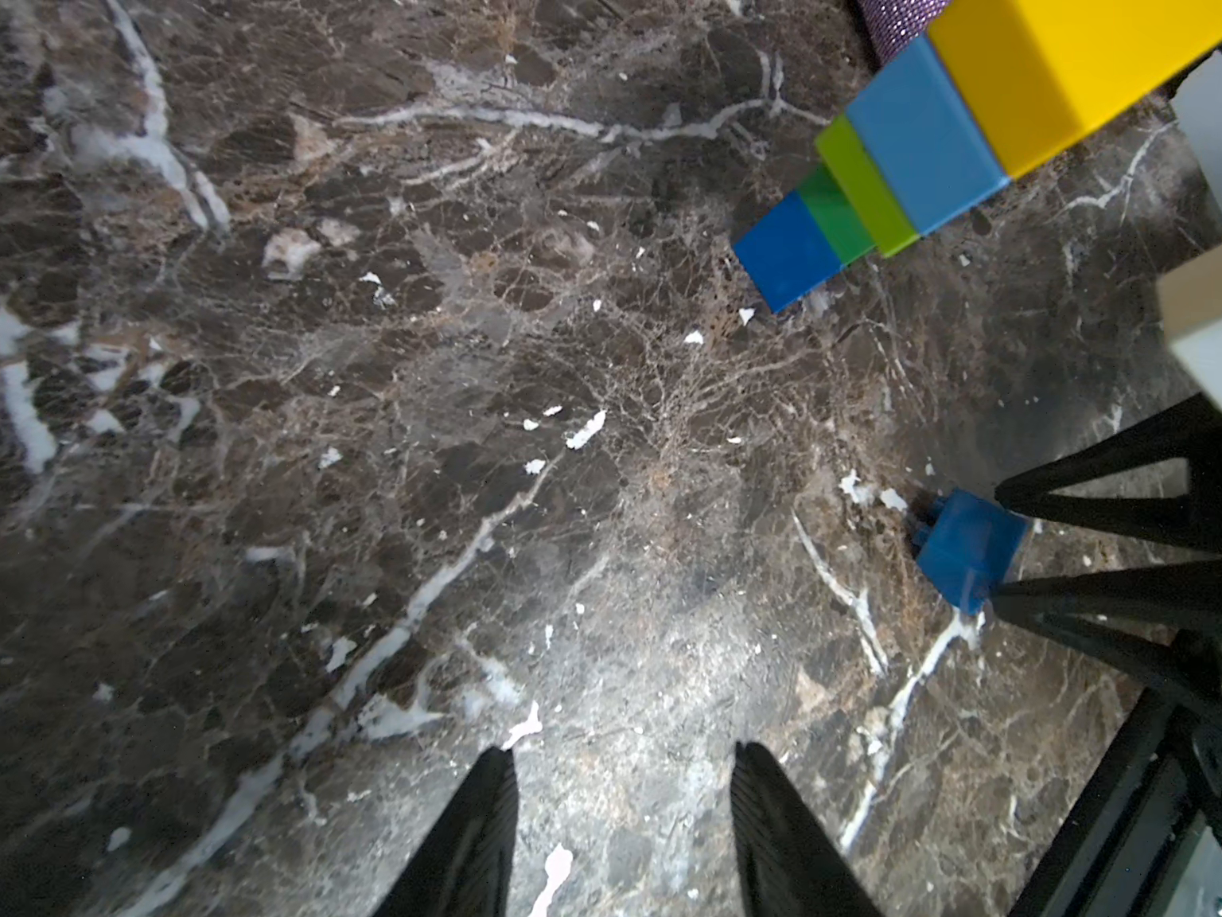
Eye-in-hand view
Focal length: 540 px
From one end to the other, the light blue block at pixel (912, 121) is roughly 3.1 cm.
The vector from the yellow brick at pixel (1051, 64) to the light blue block at pixel (912, 121) has a length of 2.3 cm.
